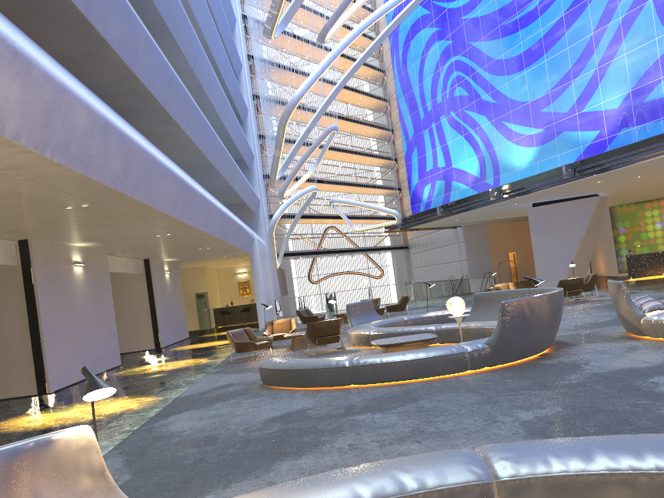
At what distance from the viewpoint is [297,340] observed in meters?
17.5

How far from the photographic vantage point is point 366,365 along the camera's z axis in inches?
391

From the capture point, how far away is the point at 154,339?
25.4 meters

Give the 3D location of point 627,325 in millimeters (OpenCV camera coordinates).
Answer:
(5001, 1295, 11657)

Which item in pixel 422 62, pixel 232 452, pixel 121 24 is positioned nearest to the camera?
pixel 232 452

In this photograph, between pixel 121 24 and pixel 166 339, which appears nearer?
pixel 121 24

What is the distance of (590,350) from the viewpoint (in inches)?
424

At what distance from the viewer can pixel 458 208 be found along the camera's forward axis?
34035 millimetres

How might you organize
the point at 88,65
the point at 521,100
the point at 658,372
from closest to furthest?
the point at 658,372, the point at 88,65, the point at 521,100

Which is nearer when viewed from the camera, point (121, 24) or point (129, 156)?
point (129, 156)

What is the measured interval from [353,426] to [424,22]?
109 feet

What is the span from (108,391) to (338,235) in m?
46.9

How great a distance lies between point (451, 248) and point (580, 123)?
22.5 metres

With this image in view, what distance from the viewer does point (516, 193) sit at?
2810 cm

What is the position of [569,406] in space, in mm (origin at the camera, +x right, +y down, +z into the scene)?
(2441, 1622, 7014)

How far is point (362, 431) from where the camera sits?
23.2 ft

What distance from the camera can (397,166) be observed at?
60089mm

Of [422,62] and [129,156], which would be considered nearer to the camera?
[129,156]

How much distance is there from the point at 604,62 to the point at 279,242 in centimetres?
2408

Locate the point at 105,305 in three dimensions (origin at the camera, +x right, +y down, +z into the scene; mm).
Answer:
(-6515, 1639, 19401)

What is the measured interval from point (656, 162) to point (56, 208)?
20122 millimetres

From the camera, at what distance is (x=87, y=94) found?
9171mm

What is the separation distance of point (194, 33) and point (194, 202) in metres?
6.27
